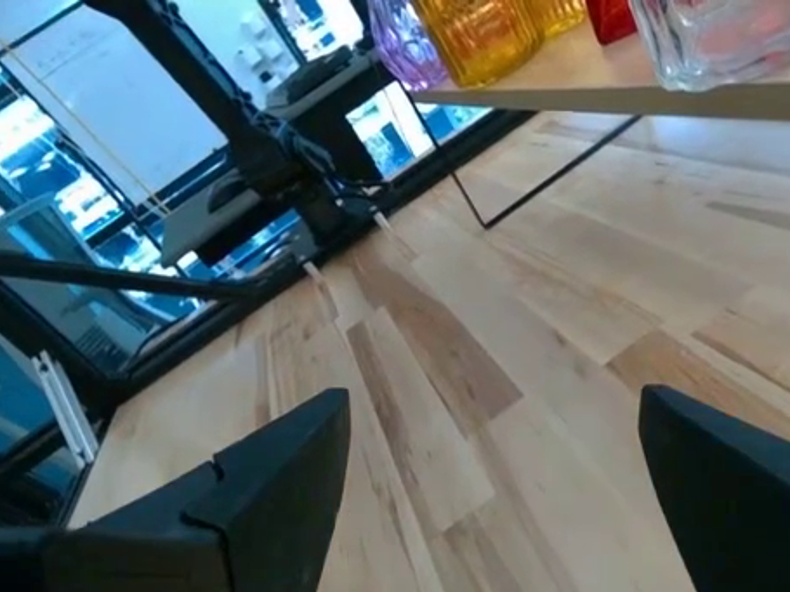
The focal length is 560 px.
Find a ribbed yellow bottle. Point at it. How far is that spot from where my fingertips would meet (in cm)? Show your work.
Where the fingertips would meet: pixel (499, 410), depth ≈ 10.9 cm
Ribbed yellow bottle: pixel (487, 33), depth ≈ 31.2 cm
Ahead = object depth - fingertip depth = 31.2 - 10.9 = 20.3 cm
Right of the fingertips ≈ 1.3 cm
Down from the fingertips ≈ -17.5 cm
Total distance = √(ahead² + right² + down²) = √(20.3² + 1.3² + (-17.5)²) = 26.8 cm
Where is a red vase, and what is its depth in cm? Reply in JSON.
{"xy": [620, 28], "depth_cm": 25.3}
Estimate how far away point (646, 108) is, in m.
0.196
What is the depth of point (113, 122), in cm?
291.4
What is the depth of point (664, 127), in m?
0.512
